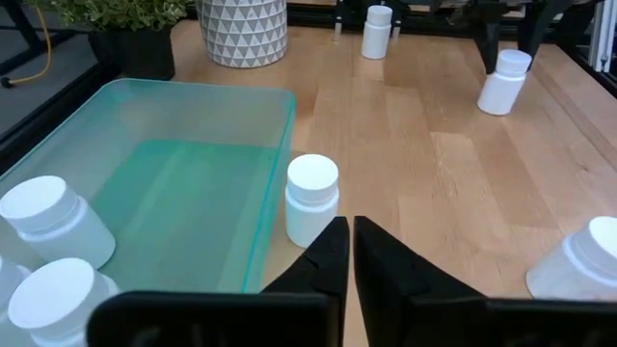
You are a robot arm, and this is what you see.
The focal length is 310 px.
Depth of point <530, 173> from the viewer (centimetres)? 32.7 cm.
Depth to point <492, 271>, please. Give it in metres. 0.246 m.
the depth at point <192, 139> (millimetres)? 343 mm.
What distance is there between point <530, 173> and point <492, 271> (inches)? 5.7 in.
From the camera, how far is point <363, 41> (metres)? 0.501 m.
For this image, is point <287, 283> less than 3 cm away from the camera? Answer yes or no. No.
